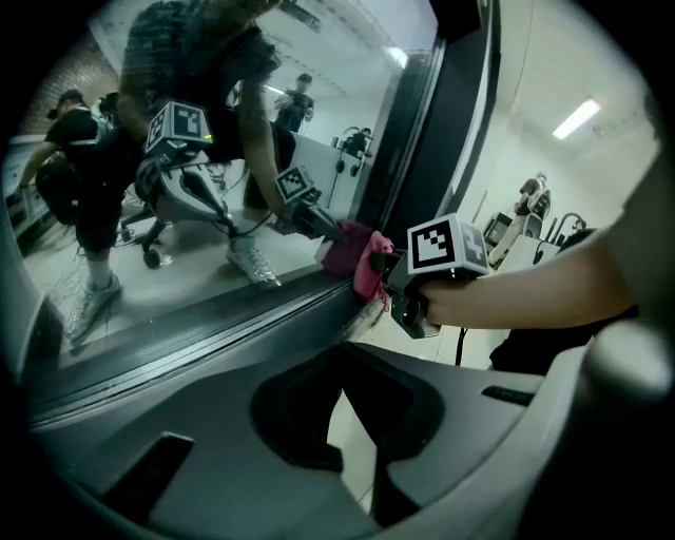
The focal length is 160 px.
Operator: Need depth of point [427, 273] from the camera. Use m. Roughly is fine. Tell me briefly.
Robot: Roughly 0.18 meters.
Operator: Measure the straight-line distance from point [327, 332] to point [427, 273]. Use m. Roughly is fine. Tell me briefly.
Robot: approx 0.18 meters
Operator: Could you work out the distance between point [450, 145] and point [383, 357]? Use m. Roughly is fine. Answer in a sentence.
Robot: That's roughly 0.40 meters.
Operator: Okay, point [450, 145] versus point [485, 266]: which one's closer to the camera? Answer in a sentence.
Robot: Point [485, 266] is closer to the camera.
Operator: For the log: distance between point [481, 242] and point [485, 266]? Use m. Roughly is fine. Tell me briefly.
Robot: Around 0.03 meters, point to point.
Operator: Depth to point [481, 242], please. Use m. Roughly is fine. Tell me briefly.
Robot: Close to 0.15 meters.
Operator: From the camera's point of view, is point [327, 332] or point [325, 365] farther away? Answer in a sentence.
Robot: Point [327, 332], it's more distant.
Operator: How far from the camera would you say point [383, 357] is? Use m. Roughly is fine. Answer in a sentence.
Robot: I'd estimate 0.08 meters.
